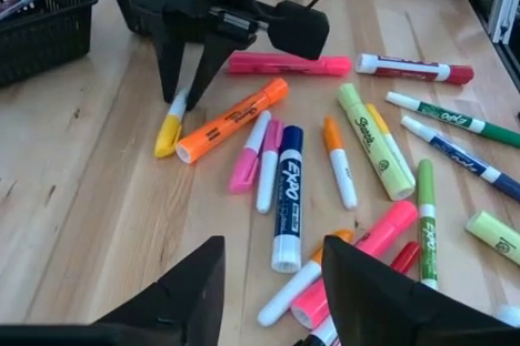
Estimate the left/right move needed to align the gripper with the orange marker located at 217,129. Give it in meters.
0.031 m left

Measure the gap from the fingertips to the blue-capped marker located at 471,162. Give it in meters.
0.261 m

Looking at this frame, how far are the fingertips from the blue cap located at 291,143? Give it in meters.
0.175 m

gripper pushed 0.1 m where it points... still short of the red marker located at 380,65?
Yes

Relative to where the hand is now, is the red marker located at 380,65 left or right?
Right

tcp to the orange marker located at 217,129 along the approach axis, how far
Give it in meters.
0.180 m

